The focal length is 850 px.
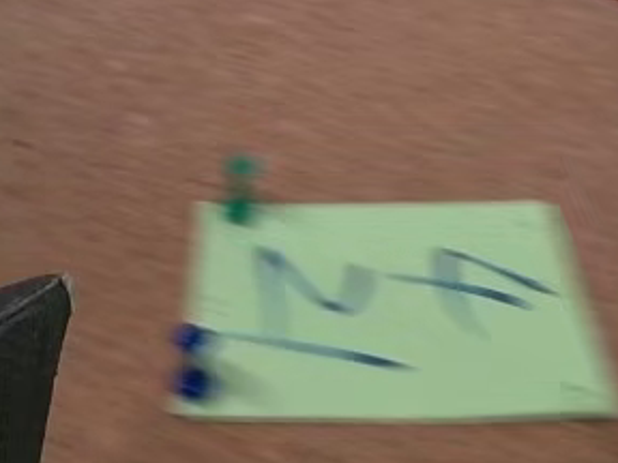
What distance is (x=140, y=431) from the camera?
0.492 feet

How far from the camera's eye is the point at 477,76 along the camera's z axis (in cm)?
21.3

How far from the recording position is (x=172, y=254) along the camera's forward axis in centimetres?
17.7

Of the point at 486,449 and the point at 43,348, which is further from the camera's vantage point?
the point at 486,449

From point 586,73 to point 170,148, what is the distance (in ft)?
0.342

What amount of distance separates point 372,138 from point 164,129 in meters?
0.050

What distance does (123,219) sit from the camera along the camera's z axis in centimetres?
18.4

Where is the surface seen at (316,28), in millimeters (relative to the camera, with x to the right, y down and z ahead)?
(2, -55, 229)

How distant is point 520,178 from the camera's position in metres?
0.189

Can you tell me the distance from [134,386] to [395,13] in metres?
0.130

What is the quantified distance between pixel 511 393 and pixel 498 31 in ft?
0.363

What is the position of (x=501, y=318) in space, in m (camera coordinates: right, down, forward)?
(0.036, 0.017, 0.164)

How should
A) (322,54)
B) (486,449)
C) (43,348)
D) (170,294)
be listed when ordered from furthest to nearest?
(322,54), (170,294), (486,449), (43,348)

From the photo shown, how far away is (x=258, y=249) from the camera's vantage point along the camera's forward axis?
0.177 m

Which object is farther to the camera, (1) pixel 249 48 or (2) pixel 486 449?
(1) pixel 249 48

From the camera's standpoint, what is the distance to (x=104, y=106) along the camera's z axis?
211mm

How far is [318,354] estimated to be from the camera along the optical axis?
15.9cm

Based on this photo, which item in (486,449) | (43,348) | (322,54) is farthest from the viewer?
(322,54)

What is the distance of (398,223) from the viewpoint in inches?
7.12

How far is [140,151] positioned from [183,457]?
0.264ft

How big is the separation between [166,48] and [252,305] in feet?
0.297

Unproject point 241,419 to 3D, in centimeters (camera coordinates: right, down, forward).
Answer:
(-1.2, 3.3, 15.1)
